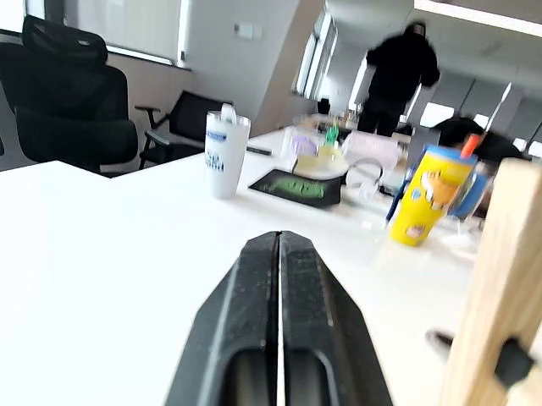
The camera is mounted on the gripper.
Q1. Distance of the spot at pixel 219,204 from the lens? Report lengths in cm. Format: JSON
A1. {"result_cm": 52.5}

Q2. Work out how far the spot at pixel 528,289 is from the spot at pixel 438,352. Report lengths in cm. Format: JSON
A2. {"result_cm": 22.6}

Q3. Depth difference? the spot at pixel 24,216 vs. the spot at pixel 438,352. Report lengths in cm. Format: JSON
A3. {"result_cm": 5.9}

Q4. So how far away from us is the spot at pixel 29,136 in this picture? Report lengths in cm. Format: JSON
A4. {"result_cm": 98.9}

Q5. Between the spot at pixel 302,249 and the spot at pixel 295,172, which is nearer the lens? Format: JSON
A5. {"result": "spot at pixel 302,249"}

